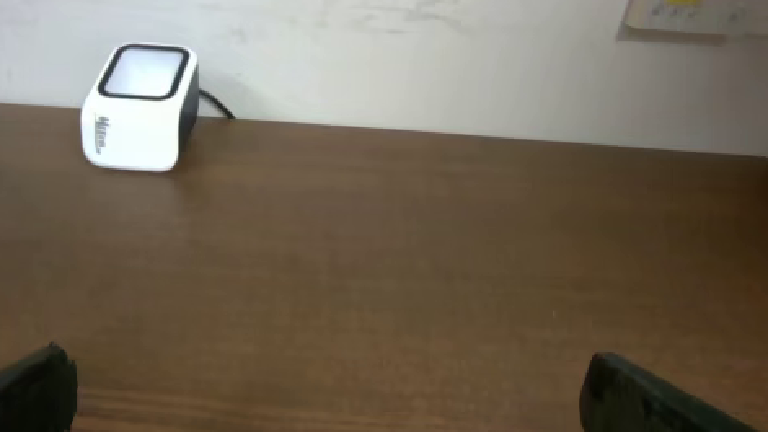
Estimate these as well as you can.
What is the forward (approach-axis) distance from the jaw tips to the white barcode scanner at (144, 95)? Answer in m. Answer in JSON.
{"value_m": 0.411}
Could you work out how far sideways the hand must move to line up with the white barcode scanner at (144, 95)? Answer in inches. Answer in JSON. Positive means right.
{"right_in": -6.8}
